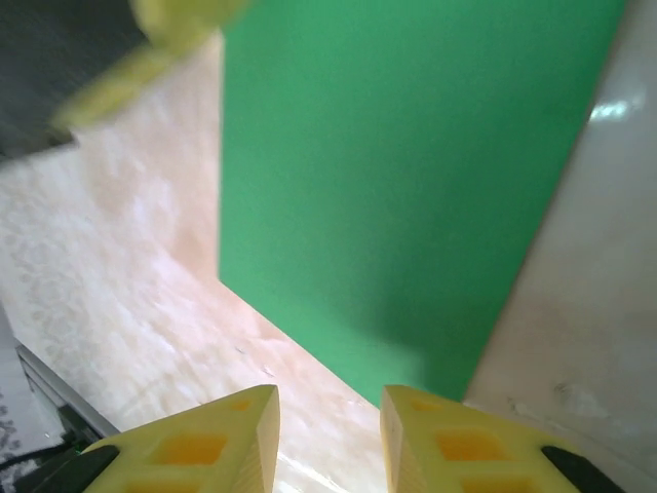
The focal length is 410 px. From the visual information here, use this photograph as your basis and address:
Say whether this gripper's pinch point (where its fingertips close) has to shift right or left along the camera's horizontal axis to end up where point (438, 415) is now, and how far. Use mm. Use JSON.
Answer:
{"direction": "right", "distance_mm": 20}

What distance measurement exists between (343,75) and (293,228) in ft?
0.144

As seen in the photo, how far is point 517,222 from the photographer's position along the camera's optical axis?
0.074 meters

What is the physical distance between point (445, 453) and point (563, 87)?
65 mm

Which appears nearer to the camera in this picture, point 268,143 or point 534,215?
point 534,215

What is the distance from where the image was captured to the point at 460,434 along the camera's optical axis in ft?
0.230

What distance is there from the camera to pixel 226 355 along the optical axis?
0.165 m

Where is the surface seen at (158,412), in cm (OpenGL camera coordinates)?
(-10.3, -9.7, -24.2)

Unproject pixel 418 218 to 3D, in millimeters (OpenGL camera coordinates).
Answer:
(19, 7, -88)

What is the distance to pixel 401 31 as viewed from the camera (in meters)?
0.078

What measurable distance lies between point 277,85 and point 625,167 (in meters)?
0.078

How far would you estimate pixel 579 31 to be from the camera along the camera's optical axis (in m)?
0.060

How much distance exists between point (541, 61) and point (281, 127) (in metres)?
0.063

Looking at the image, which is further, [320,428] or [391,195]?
[320,428]

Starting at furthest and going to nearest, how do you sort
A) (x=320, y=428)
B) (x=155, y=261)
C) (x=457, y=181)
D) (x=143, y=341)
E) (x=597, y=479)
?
(x=143, y=341), (x=155, y=261), (x=320, y=428), (x=457, y=181), (x=597, y=479)

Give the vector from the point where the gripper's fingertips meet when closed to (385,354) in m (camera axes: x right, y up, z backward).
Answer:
(0.014, 0.008, -0.012)

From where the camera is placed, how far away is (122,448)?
6.3cm

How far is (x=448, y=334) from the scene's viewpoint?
0.299 ft

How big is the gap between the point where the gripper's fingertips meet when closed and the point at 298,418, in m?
0.056

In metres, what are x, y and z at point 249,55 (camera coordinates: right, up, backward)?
(-0.021, 0.052, -0.107)

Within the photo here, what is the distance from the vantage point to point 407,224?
3.55 inches

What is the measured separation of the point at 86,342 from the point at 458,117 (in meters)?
0.324

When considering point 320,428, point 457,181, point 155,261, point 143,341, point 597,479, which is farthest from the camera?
point 143,341

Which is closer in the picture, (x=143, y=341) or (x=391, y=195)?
(x=391, y=195)

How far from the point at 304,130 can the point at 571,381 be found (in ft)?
0.263

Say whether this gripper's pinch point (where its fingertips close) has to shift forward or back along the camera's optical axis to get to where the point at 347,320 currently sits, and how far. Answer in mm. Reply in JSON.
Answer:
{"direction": "forward", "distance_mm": 18}

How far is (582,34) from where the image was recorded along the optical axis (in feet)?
0.198
